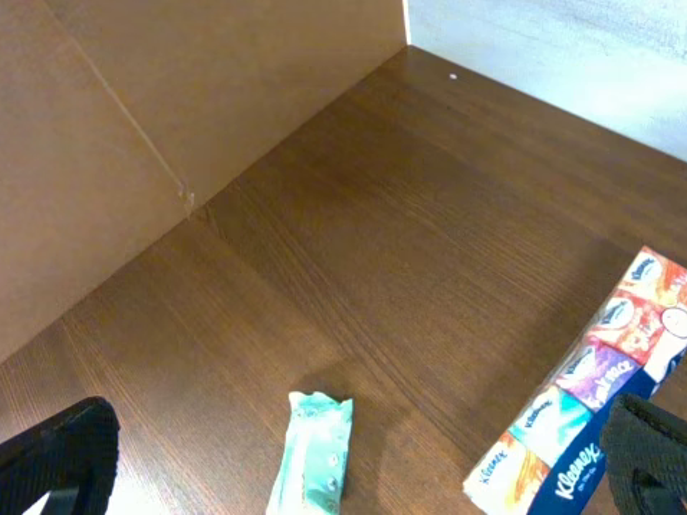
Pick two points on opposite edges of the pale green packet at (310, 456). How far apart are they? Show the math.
Actual size ≈ 5.3 cm
Edges: (284, 452), (345, 462)
Size in the image = √((345 - 284)² + (462 - 452)²) = 62 px
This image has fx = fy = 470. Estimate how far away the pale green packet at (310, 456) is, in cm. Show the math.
Depth = focal length · actual size / size in the image = 470 · 5.3 / 62 = 40.2 cm
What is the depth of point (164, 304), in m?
0.543
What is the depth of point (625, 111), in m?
0.547
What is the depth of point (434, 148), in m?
0.609
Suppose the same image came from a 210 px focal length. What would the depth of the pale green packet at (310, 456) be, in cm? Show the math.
Depth = focal length · actual size / size in the image = 210 · 5.3 / 62 = 18.0 cm
